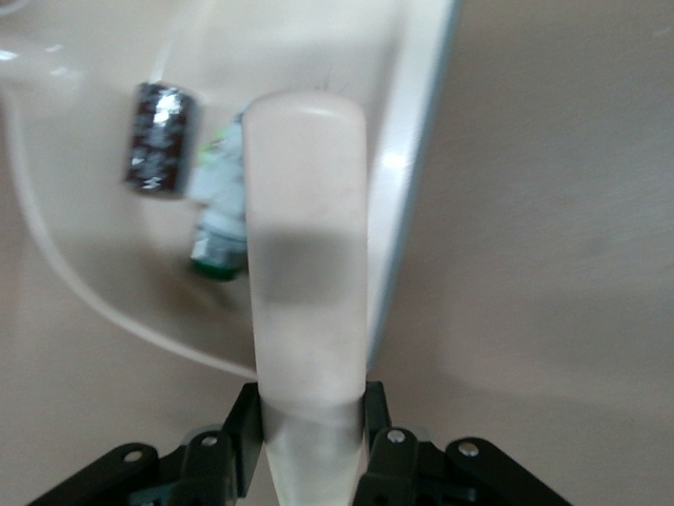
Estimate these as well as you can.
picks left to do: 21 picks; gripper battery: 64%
[request] What is the depth value of the spot seen at <305, 264> in centimetres?
[reply] 12.3 centimetres
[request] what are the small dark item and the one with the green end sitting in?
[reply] they're in a shiny, pale tray or dish with a curved edge.
[request] depth from camera for pixel <187, 137>
(Unit: centimetres)
[reply] 22.3 centimetres
[request] What is the distance between the camera and the spot seen at <217, 217> in centimetres?
[reply] 22.0 centimetres
[request] Can you tell me whether the cylinder seen at <162, 140> or pixel <160, 341> is closer to the camera?
[reply] pixel <160, 341>
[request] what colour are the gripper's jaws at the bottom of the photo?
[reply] they're black.
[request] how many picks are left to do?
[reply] there are 21 picks left to do.
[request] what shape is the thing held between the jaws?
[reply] it's a long, roughly cylindrical shape that narrows towards the bottom.
